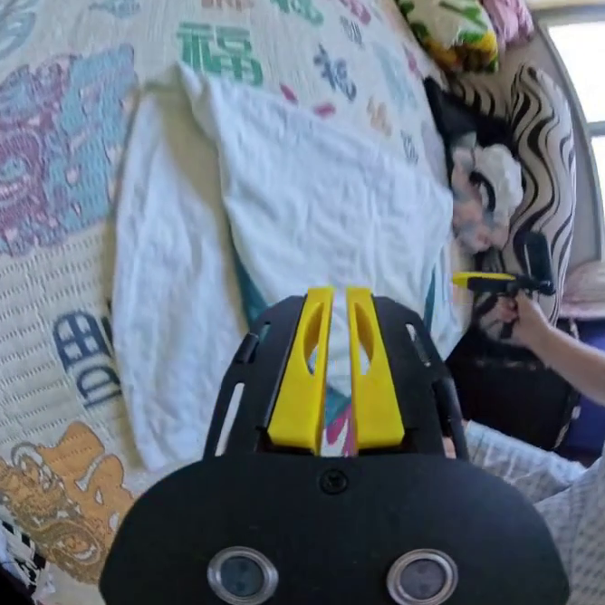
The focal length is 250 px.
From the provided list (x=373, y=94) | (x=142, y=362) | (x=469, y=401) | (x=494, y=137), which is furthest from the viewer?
(x=469, y=401)

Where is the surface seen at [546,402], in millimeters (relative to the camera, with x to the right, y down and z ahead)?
(791, 362, 554)

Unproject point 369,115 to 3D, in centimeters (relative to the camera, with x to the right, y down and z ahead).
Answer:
(10.2, -31.3, 34.4)

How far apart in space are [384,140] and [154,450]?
532mm

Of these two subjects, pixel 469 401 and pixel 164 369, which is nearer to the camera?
pixel 164 369

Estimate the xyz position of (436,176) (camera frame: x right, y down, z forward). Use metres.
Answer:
(0.331, -0.317, 0.527)

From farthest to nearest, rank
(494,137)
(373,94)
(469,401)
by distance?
(469,401)
(494,137)
(373,94)

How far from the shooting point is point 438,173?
536mm

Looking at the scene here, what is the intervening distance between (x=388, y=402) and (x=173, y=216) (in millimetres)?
209

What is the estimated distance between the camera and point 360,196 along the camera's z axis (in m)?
0.325

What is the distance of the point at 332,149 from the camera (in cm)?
28.7

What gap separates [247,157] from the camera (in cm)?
22.2

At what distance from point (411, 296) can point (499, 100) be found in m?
1.046

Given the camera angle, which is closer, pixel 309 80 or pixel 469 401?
pixel 309 80

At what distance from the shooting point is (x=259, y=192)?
0.236 metres

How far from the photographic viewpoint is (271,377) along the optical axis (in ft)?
0.265

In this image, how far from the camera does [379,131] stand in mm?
365

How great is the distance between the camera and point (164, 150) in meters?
0.182

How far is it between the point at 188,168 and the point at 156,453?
255 millimetres

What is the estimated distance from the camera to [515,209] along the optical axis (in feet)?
1.878

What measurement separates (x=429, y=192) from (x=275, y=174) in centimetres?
36.2

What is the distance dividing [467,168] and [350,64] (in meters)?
0.468

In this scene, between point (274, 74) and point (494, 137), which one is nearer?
point (274, 74)
